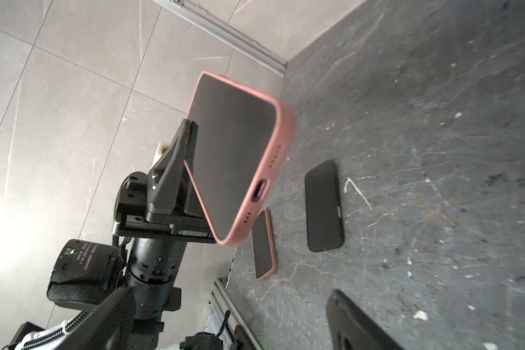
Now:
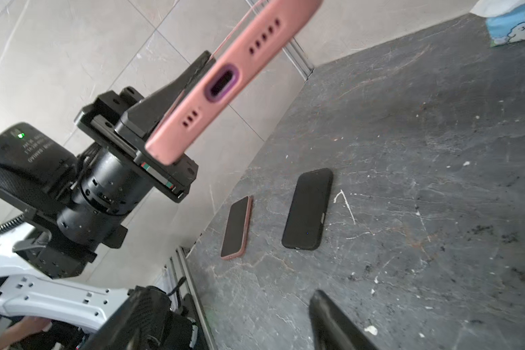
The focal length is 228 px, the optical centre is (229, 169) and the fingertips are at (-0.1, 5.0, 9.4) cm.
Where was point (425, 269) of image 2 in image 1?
[453, 236]
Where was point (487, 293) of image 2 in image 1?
[522, 245]
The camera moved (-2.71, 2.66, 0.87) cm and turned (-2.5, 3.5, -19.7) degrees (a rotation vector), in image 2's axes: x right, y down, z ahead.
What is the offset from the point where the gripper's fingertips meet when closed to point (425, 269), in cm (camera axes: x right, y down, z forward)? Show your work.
Same point in image 1: (453, 236)
Lens distortion: small
Corrected for the turn = (453, 236) rotated by (2.5, -3.5, 19.7) degrees = (393, 286)
Shift in x = 393 − 425 = -32 px
Pixels from centre = 393 − 229 = 164 px
Depth = (focal length × move right − pixels from centre × move ahead) / shift = (228 × (-2.71) − 164 × 0.87) / (-32) = (-617.88 − 142.68) / (-32) = -760.56 / (-32) = 23.8 cm
Right of the camera ≈ 20.6 cm
Down from the camera ≈ 9.8 cm
From the fingertips = (right, down, depth) − fingertips = (20.6, 9.8, 23.8) − (-0.1, 5.0, 9.4) = (20.7, 4.8, 14.4) cm
Between the fingers? no
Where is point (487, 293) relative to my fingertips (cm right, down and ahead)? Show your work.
Same point in image 1: (522, 245)
Lens distortion: small
Corrected for the turn = (522, 245) rotated by (2.5, -3.5, 19.7) degrees = (446, 313)
Shift in x = 446 − 487 = -41 px
Pixels from centre = 446 − 229 = 217 px
Depth = (focal length × move right − pixels from centre × move ahead) / shift = (228 × (-2.71) − 217 × 0.87) / (-41) = (-617.88 − 188.79) / (-41) = -806.67 / (-41) = 19.7 cm
Right of the camera ≈ 22.4 cm
Down from the camera ≈ 10.0 cm
From the fingertips = (right, down, depth) − fingertips = (22.4, 10.0, 19.7) − (-0.1, 5.0, 9.4) = (22.5, 5.0, 10.3) cm
Between the fingers? no
